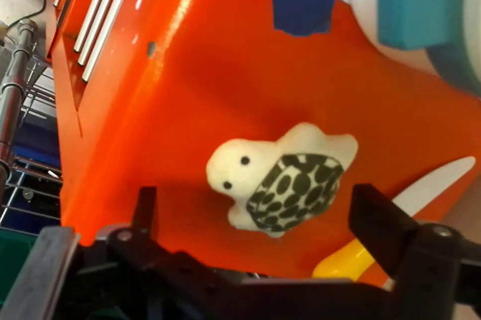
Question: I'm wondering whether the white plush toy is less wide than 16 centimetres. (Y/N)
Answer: Y

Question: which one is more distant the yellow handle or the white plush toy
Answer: yellow handle

